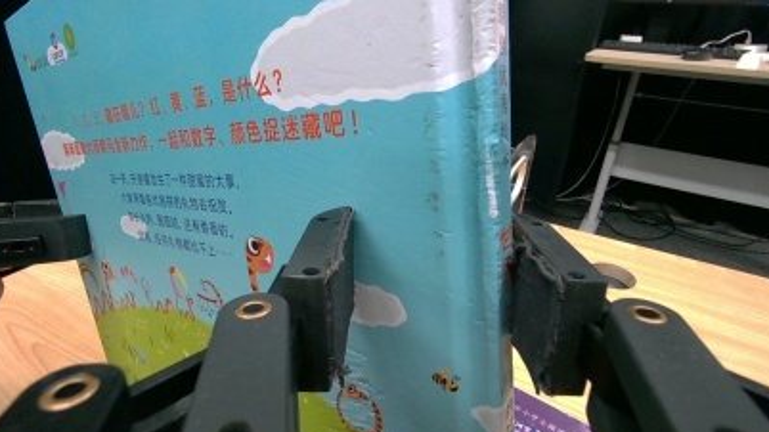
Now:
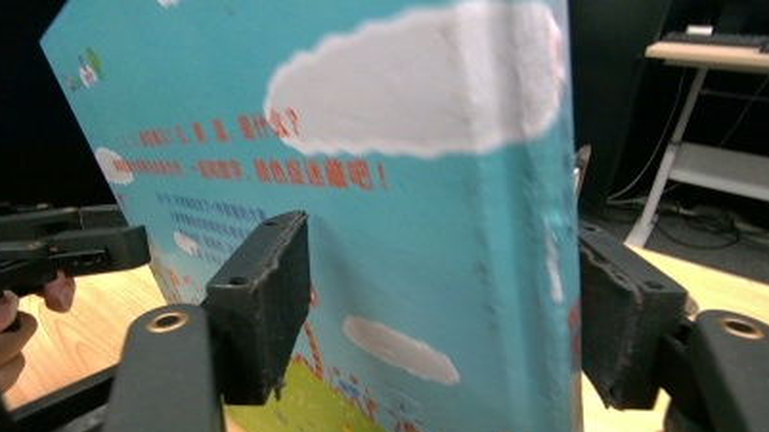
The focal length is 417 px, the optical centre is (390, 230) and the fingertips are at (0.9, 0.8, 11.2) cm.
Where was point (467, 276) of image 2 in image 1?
[421, 206]
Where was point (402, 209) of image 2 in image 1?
[369, 150]
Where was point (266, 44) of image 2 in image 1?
[265, 11]
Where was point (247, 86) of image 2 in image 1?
[237, 52]
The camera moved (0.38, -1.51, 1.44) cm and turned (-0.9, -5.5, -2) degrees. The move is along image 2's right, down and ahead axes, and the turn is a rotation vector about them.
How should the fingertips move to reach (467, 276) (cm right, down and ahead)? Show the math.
In image 1: (421, 206)
Lens distortion: small
Without the rotation = (421, 206) rotated by (0.9, 5.5, 2) degrees = (463, 201)
Disparity in y = 201 - 276 = -75 px
Pixels from centre = 201 - 230 = -29 px
Depth = (focal length × move down - pixels from centre × move ahead) / disparity = (417 × (-1.51) - (-29) × 1.44) / (-75) = (-629.67 - (-41.76)) / (-75) = -587.91 / (-75) = 7.8 cm
Right of the camera = (x - centre x) × depth / focal length = (467 - 390) × 7.8 / 417 = 1.4 cm
Down from the camera = (y - centre y) × depth / focal length = (276 - 230) × 7.8 / 417 = 0.9 cm
From the fingertips = (right, down, depth) - fingertips = (1.4, 0.9, 7.8) - (0.9, 0.8, 11.2) = (0.5, 0.1, -3.4) cm
Is that point where the fingertips would close? maybe
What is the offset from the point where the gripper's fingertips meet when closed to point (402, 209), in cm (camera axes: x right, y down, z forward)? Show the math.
In image 1: (369, 150)
Lens distortion: small
Without the rotation = (369, 150) rotated by (0.9, 5.5, 2) degrees = (412, 143)
Disparity in y = 143 - 209 = -66 px
Pixels from centre = 143 - 230 = -87 px
Depth = (focal length × move down - pixels from centre × move ahead) / disparity = (417 × (-1.51) - (-87) × 1.44) / (-66) = (-629.67 - (-125.28)) / (-66) = -504.39 / (-66) = 7.6 cm
Right of the camera = (x - centre x) × depth / focal length = (402 - 390) × 7.6 / 417 = 0.2 cm
Down from the camera = (y - centre y) × depth / focal length = (209 - 230) × 7.6 / 417 = -0.4 cm
From the fingertips = (right, down, depth) - fingertips = (0.2, -0.4, 7.6) - (0.9, 0.8, 11.2) = (-0.7, -1.2, -3.6) cm
Is that point where the fingertips would close? no
